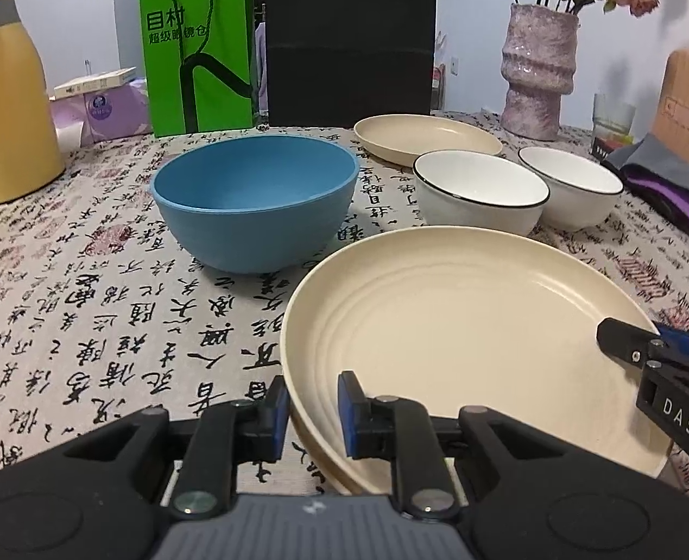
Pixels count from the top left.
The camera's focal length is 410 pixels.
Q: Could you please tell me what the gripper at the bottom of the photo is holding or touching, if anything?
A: A cream plate
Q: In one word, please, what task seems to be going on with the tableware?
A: Stacking
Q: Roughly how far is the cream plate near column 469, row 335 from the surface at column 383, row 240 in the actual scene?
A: about 7.7 centimeters
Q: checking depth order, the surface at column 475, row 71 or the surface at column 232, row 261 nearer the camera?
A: the surface at column 232, row 261
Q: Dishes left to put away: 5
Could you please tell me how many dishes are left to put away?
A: 5 dishes
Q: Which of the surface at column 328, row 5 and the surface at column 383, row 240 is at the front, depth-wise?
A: the surface at column 383, row 240
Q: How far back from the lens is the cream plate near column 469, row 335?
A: about 22.2 centimeters
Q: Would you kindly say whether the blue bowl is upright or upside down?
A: Upright
